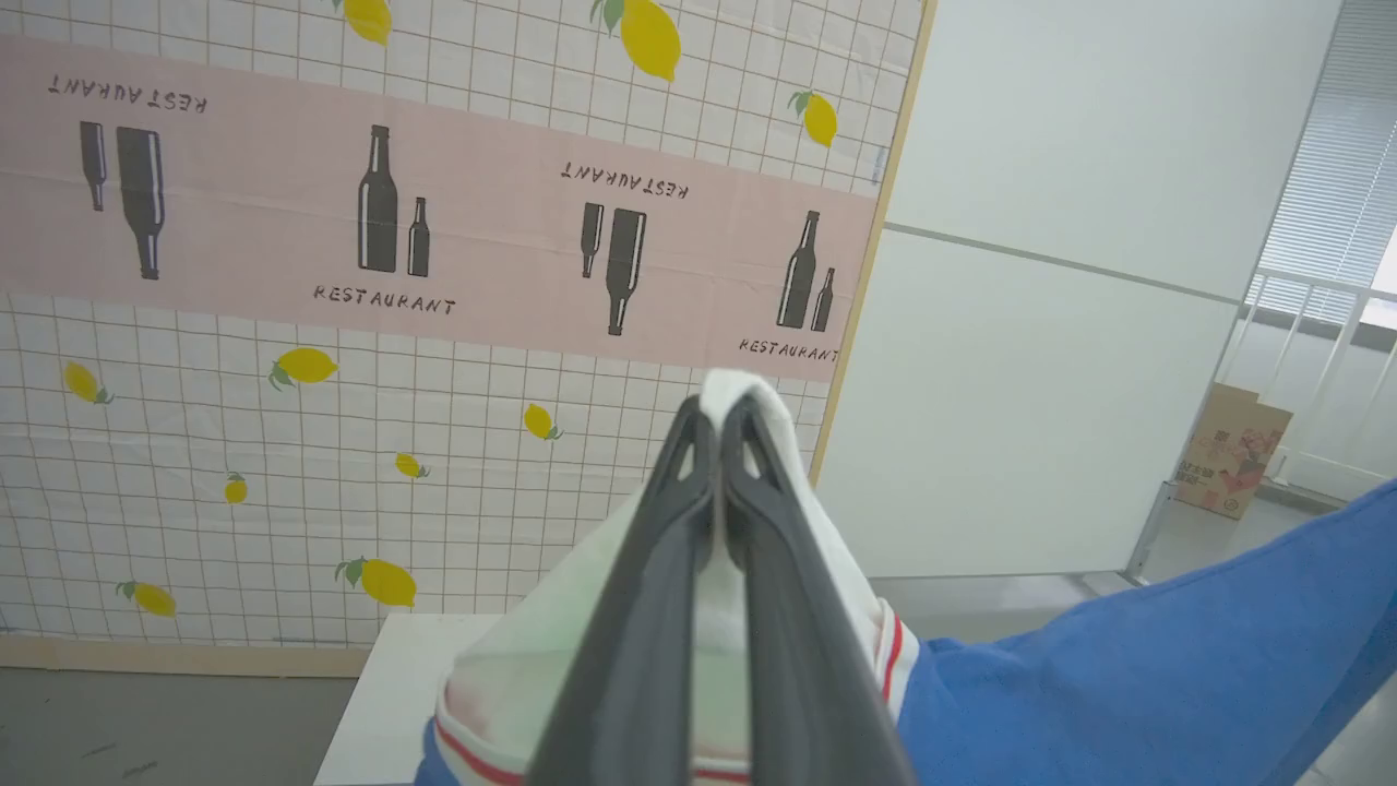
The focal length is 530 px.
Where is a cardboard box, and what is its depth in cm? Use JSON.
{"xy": [1234, 440], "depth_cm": 214.3}
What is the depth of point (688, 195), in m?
0.754
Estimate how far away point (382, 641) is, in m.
0.810
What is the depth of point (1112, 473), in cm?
135.7
